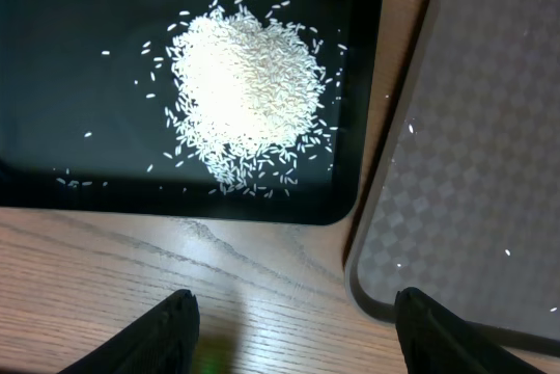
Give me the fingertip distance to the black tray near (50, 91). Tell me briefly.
Around 24.5cm to the black tray near (50, 91).
